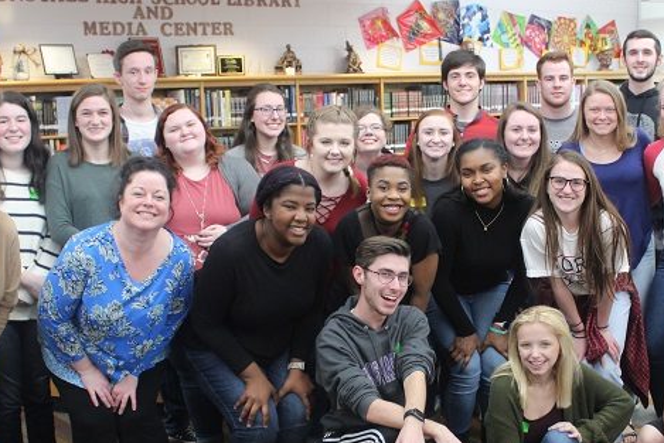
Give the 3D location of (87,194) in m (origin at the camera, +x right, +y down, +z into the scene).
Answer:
(-0.90, -0.10, 3.69)

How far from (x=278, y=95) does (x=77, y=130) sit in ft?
2.61

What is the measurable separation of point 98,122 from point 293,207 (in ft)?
3.20

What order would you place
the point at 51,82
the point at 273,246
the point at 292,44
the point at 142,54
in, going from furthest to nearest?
the point at 292,44, the point at 51,82, the point at 142,54, the point at 273,246

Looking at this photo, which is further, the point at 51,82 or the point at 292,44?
the point at 292,44

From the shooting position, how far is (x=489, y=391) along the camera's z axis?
3380mm

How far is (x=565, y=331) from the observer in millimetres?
3038

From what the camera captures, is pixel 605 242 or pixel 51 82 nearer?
pixel 605 242

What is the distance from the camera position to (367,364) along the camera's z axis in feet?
10.4

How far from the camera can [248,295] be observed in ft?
10.7

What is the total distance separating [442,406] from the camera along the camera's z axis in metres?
3.79

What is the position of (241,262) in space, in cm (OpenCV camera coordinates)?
(-30, 14, 325)

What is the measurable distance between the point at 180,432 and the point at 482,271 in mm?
1641

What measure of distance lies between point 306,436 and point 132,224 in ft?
3.12

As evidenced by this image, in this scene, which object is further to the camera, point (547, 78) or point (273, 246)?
point (547, 78)

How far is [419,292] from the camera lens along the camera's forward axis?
3464 mm

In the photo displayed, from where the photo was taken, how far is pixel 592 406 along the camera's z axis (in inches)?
122

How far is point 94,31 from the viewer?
311 inches

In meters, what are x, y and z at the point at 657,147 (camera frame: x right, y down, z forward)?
(1.27, -0.29, 3.71)

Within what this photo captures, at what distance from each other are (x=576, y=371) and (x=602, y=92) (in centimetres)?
118

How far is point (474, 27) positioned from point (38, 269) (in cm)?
724

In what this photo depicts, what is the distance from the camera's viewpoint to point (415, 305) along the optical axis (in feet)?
11.4

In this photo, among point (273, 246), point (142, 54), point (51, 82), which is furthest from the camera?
point (51, 82)
